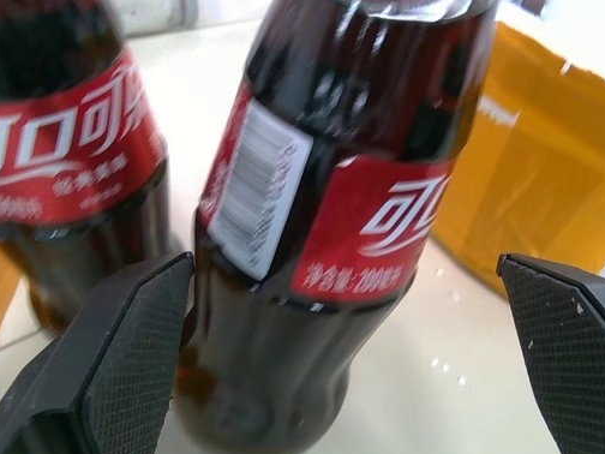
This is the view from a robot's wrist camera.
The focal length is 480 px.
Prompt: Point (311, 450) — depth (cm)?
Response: ~16.3 cm

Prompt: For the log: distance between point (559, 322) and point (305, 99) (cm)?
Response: ~5.8 cm

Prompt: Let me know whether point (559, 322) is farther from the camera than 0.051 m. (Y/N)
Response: Y

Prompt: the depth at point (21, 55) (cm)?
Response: ~9.5 cm

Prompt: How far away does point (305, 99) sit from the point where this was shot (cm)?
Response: ~8.2 cm

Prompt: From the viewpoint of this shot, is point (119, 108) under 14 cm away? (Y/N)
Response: Y

